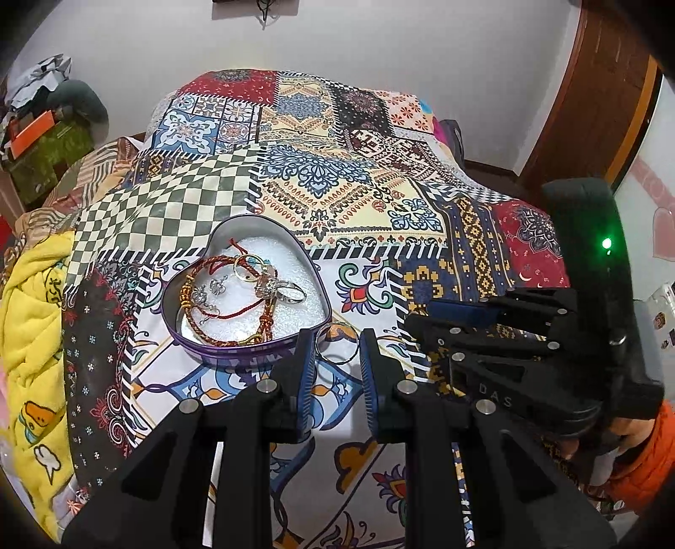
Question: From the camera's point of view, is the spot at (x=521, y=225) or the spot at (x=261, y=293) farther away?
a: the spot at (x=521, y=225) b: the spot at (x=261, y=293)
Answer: a

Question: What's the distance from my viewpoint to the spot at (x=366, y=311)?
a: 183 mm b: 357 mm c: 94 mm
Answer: a

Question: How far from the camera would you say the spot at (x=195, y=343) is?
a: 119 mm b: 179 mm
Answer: a

